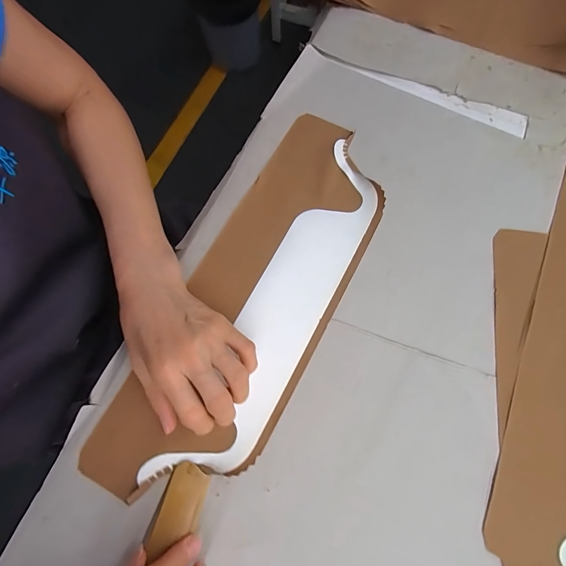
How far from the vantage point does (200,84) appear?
52.02 inches

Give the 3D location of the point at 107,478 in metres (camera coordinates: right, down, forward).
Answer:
(-0.145, 0.162, 0.270)

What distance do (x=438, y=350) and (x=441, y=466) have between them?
0.094m

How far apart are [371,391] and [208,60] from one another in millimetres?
1463

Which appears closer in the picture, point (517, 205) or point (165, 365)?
point (165, 365)

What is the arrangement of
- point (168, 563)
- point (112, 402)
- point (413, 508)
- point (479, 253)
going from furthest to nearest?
point (479, 253), point (112, 402), point (413, 508), point (168, 563)

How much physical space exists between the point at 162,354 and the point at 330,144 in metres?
0.276

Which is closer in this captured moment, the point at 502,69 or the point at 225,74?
the point at 502,69

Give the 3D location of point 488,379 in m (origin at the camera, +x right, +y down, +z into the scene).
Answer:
(0.180, 0.085, 0.286)

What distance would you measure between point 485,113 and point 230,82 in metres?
1.230

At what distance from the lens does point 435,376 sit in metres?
0.288

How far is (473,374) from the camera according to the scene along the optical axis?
0.287 m

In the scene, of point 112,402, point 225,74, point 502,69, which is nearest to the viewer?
point 112,402

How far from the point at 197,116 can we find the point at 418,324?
141.9cm

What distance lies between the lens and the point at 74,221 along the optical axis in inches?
11.15

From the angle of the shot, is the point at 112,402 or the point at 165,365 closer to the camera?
the point at 165,365

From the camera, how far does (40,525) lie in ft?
0.851

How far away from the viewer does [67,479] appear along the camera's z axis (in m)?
0.267

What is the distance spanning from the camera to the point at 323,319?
0.305m

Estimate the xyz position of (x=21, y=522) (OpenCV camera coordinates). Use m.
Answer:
(-0.206, 0.189, 0.257)

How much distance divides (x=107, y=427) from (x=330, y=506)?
19.9 cm

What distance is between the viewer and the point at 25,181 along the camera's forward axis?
23.1 cm

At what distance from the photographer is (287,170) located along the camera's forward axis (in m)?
0.352
